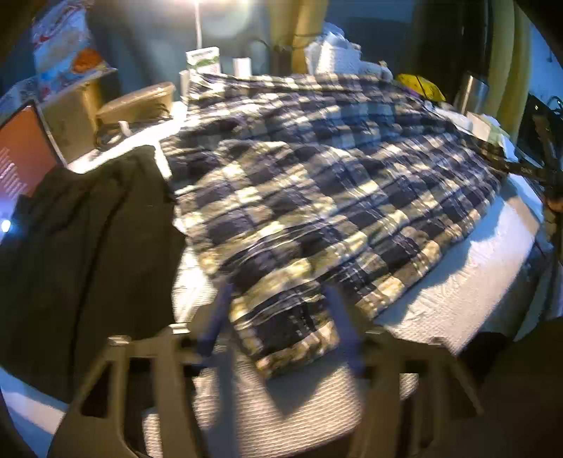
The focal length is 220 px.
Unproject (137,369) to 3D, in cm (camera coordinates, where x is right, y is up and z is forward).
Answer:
(-4.9, -4.6, 5.0)

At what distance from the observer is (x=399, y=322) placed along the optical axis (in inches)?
4.73

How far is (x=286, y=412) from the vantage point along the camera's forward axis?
0.290 feet

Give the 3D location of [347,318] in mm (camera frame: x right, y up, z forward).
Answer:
(27, -34, 79)

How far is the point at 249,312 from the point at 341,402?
7.6 centimetres

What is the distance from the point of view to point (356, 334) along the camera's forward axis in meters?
0.07

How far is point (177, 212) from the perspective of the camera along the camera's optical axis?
6.11 inches

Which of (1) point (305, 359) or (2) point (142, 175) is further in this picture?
(2) point (142, 175)

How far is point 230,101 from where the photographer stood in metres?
0.33

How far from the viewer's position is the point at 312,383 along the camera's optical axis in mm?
100

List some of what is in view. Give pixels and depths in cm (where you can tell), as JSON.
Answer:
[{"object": "lit laptop screen", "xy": [18, 166]}, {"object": "white padded table cover", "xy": [457, 292], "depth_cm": 12.9}, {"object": "black garment", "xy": [88, 247]}]

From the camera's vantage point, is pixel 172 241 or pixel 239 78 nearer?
pixel 172 241

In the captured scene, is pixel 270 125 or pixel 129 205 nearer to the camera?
pixel 129 205

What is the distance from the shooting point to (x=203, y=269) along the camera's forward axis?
0.13 metres

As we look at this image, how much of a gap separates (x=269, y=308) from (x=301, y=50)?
55.4cm

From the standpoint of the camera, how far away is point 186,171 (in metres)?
0.18

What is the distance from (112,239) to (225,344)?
11.1 centimetres

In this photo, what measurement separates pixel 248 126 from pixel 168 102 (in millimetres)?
241
